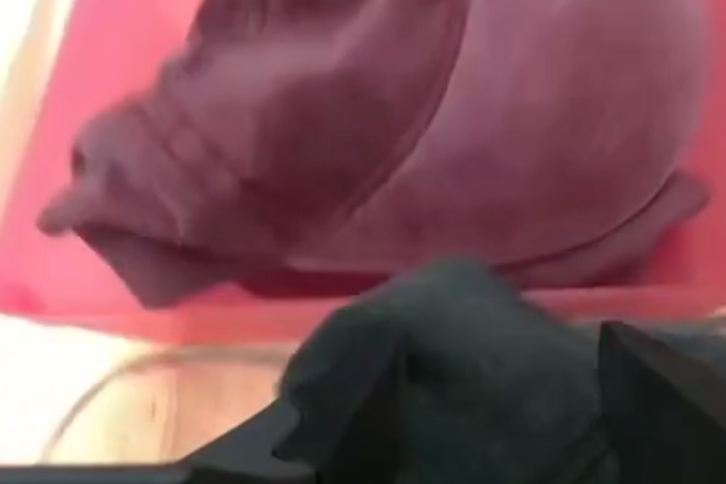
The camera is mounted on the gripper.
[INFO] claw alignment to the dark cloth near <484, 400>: left 0.2 in; down 0.3 in
